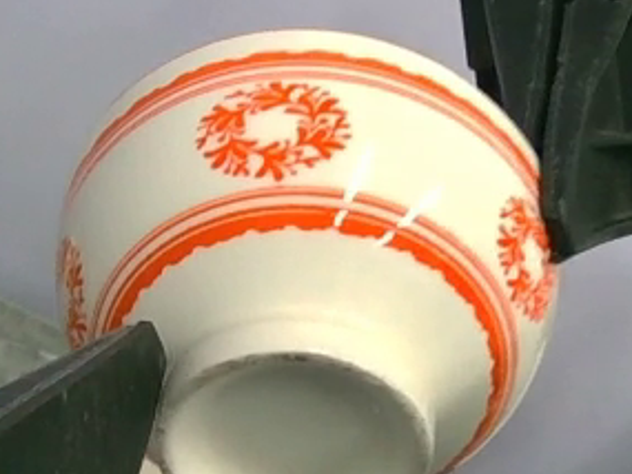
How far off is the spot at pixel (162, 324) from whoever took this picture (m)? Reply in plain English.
The depth of the spot at pixel (162, 324) is 0.156 m.
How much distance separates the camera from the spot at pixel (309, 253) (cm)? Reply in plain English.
In camera coordinates, the spot at pixel (309, 253) has a depth of 14.9 cm.
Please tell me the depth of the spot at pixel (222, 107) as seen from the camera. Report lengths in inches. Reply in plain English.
The spot at pixel (222, 107) has a depth from the camera of 6.3 in.
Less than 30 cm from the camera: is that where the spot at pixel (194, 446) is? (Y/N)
Y.
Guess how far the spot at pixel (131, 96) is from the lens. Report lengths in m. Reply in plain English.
Relative to the camera, the spot at pixel (131, 96) sits at a depth of 0.179 m.
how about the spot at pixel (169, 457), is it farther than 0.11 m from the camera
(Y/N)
Y.
